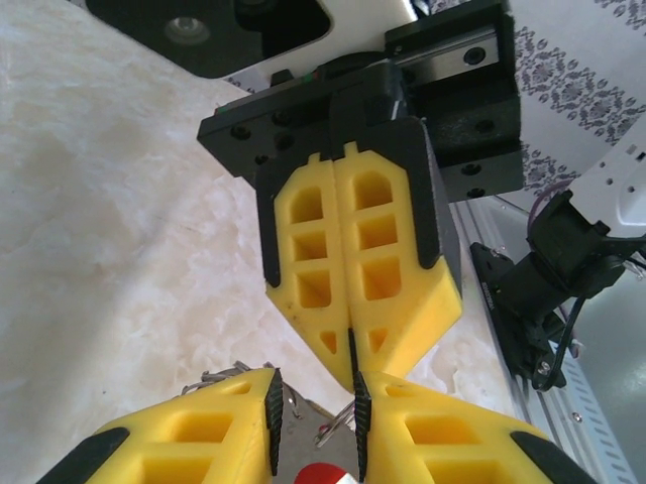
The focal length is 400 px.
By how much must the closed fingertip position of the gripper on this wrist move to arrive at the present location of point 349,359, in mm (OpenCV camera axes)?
(8, -5, 8)

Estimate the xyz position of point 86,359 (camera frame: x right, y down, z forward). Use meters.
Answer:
(-0.129, 0.064, 0.221)

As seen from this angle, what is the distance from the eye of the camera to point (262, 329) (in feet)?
0.95

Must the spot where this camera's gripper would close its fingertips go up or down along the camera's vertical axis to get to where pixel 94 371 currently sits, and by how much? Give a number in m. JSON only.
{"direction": "down", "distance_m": 0.036}

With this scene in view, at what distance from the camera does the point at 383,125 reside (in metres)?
0.10

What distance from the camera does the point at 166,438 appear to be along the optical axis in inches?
2.57

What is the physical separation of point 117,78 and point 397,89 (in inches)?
17.05

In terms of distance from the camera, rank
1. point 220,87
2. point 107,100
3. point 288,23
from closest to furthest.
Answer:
point 288,23
point 107,100
point 220,87

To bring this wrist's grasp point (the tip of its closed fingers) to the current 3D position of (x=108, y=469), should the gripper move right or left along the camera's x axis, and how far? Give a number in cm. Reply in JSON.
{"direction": "left", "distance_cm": 2.9}

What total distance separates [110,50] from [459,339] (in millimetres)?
512

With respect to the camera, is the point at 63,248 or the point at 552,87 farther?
the point at 552,87

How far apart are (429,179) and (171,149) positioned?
1.139ft

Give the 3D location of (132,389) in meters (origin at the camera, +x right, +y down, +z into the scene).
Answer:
(-0.103, 0.081, 0.221)

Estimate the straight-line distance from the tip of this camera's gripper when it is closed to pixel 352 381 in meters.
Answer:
0.01

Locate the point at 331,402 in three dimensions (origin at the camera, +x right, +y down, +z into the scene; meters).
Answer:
(0.011, 0.109, 0.273)

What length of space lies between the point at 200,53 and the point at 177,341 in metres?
0.20

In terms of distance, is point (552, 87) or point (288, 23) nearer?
point (288, 23)

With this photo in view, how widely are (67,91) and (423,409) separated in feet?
1.45

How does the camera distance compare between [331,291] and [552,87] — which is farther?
[552,87]

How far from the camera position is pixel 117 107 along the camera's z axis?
0.40 metres

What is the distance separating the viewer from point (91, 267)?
26.2cm

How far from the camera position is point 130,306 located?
256 mm

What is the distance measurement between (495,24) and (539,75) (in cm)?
59.2

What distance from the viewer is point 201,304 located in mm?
282

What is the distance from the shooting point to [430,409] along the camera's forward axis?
7.2 centimetres

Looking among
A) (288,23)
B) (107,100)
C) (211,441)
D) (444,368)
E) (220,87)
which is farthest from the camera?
(220,87)

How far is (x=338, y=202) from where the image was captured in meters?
0.11
